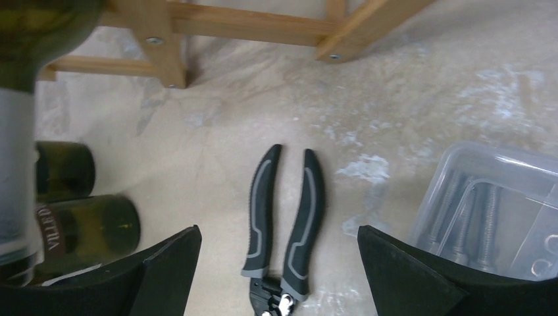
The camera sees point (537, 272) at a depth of 5.6 in.
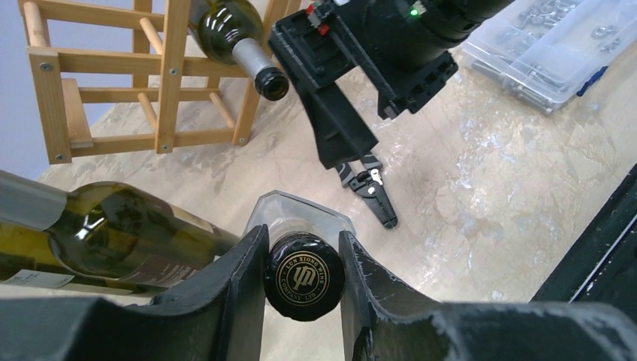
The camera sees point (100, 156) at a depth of 22.3 in.
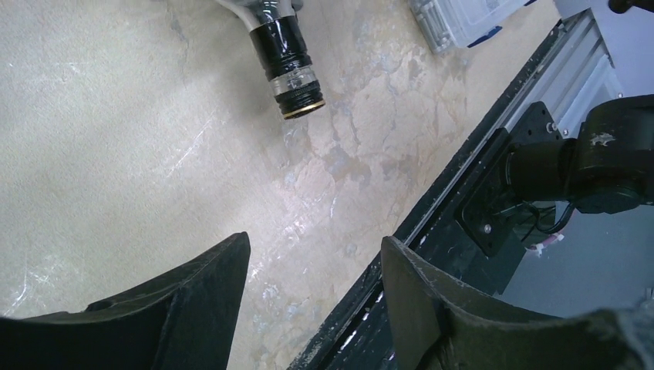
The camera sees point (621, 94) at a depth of 20.0 in.
